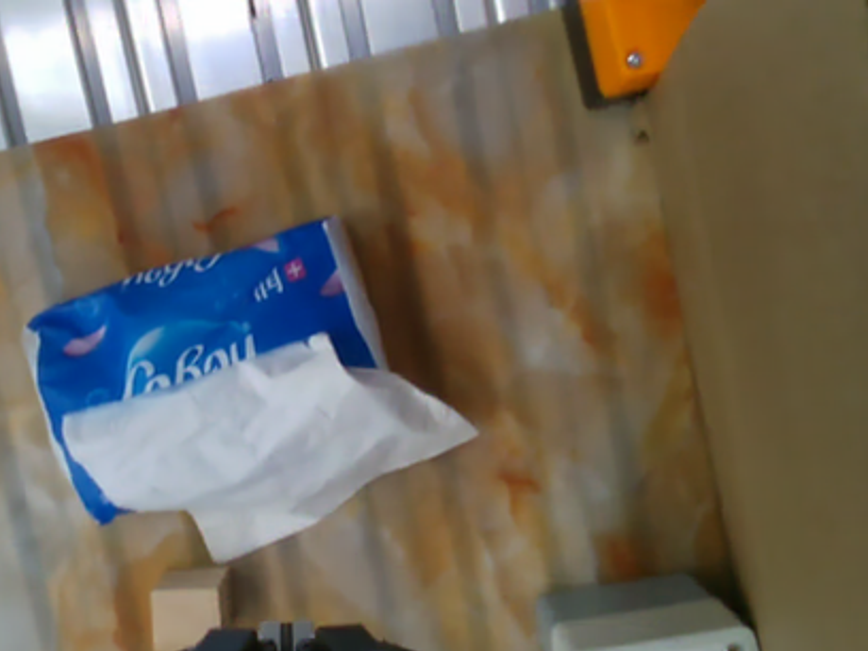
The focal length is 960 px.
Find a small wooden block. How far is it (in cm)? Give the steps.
Pixel: (192, 605)
Edge pixels: (151, 615), (229, 608)
Apparent size = √((229 - 151)² + (615 - 608)²) = 78 px
Real size ≈ 3.4 cm
Depth = focal length · real size / apparent size = 960 · 3.4 / 78 = 41.8 cm
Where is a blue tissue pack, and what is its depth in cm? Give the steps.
Pixel: (135, 339)
Edge pixels: (50, 425), (367, 301)
Apparent size = √((367 - 50)² + (425 - 301)²) = 340 px
Real size ≈ 14.1 cm
Depth = focal length · real size / apparent size = 960 · 14.1 / 340 = 39.8 cm
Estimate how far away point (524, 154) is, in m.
0.423
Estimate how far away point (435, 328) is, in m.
0.432
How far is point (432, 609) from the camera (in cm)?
44.6
